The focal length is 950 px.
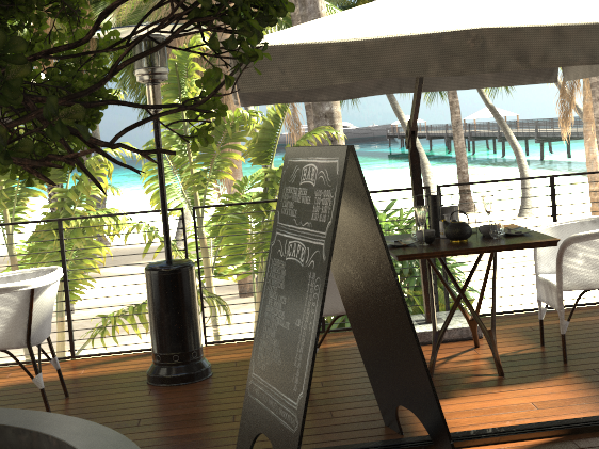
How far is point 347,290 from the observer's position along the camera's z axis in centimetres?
439

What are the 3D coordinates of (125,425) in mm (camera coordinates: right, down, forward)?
(-911, 1048, 5063)

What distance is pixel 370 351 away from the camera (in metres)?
4.43

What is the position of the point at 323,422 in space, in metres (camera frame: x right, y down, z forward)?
(0.12, 0.99, 4.78)

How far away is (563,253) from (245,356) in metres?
2.23

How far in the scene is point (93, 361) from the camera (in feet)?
21.7

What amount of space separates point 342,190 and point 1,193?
8.92 metres

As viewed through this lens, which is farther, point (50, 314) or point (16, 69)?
point (50, 314)

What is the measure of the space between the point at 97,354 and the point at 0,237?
40577 millimetres

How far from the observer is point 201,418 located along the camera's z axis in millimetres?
5046

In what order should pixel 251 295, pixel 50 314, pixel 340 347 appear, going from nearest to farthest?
pixel 50 314 → pixel 340 347 → pixel 251 295

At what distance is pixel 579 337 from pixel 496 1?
7.55 feet

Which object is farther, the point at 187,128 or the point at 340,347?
the point at 187,128

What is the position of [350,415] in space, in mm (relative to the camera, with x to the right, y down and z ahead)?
(260, 970, 4854)

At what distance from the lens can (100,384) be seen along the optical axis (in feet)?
19.6

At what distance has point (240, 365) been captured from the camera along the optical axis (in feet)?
20.1

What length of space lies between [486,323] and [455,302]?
1.18 metres

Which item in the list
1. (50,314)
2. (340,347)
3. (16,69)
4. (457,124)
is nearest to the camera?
(16,69)

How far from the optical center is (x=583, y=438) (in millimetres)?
4199

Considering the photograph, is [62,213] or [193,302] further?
[62,213]

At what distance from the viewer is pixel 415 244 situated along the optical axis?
5474 millimetres

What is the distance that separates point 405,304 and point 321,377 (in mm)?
1959

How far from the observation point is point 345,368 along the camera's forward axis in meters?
5.79
